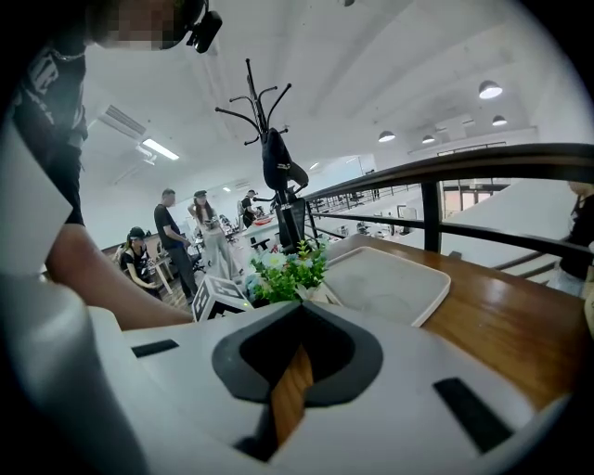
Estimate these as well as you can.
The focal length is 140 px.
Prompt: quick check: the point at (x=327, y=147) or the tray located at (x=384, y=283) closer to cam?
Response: the tray located at (x=384, y=283)

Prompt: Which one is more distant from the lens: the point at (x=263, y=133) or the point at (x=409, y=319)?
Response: the point at (x=263, y=133)

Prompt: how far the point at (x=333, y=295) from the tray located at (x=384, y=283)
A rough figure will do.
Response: 126 mm

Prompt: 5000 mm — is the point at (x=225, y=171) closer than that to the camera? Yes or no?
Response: yes

